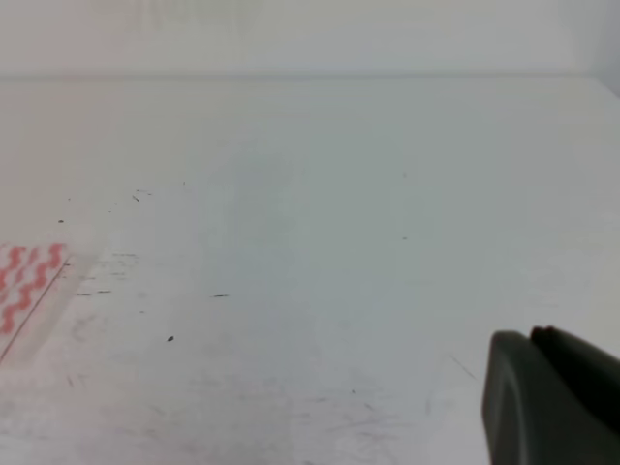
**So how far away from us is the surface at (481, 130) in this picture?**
23.5 inches

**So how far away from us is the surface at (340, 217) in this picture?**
18.2 inches

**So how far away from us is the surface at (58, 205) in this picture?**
18.8 inches

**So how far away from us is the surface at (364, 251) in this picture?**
16.7 inches

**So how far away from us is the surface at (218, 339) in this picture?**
13.7 inches

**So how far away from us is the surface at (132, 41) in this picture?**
28.1 inches

